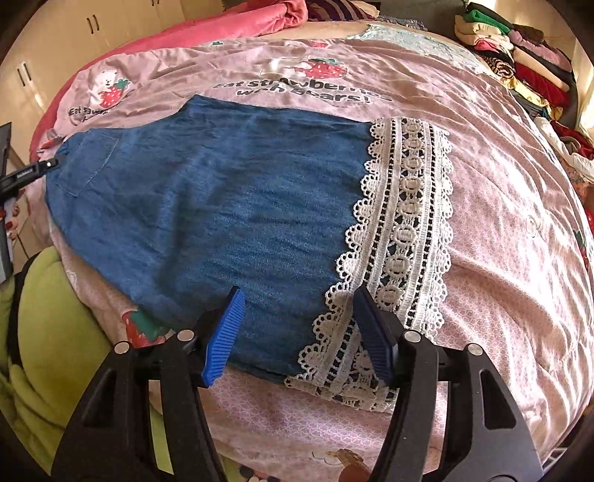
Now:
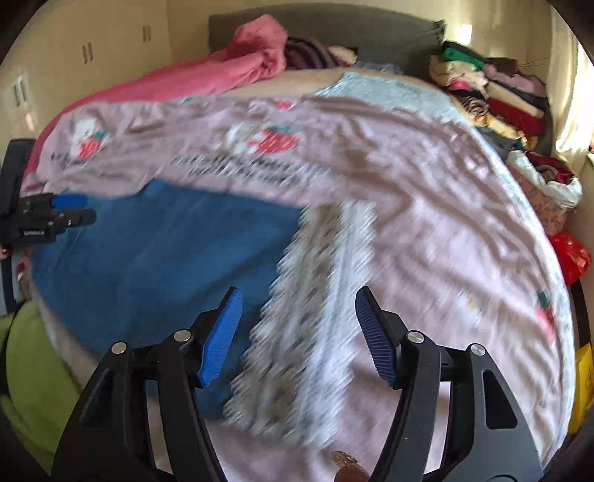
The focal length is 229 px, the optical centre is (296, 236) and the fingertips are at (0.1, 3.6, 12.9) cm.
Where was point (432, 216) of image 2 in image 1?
[486, 141]
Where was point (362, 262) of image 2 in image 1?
[447, 168]
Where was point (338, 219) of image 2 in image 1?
[419, 127]
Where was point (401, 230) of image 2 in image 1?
[464, 145]
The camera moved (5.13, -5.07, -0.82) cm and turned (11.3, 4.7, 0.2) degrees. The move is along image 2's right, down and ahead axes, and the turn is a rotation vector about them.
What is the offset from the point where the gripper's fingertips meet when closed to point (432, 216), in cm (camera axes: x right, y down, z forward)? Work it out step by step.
In image 1: (486, 141)
Lens distortion: too large to triangulate
Depth by eye: about 22.3 cm
Right of the camera: about 15.3 cm
Down from the camera: about -2.2 cm
Offset = (right, down, depth) - fingertips = (15.3, -2.2, 22.3) - (0.1, 3.6, 12.9) = (15.2, -5.8, 9.4) cm
Between the fingers? no
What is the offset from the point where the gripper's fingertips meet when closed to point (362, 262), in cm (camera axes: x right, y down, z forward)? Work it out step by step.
In image 1: (447, 168)
Lens distortion: too large to triangulate
Depth by eye: about 17.6 cm
Right of the camera: about 5.3 cm
Down from the camera: about 2.0 cm
Offset = (right, down, depth) - fingertips = (5.3, 2.0, 17.6) - (0.1, 3.6, 12.9) = (5.2, -1.6, 4.7) cm
Between the fingers? no
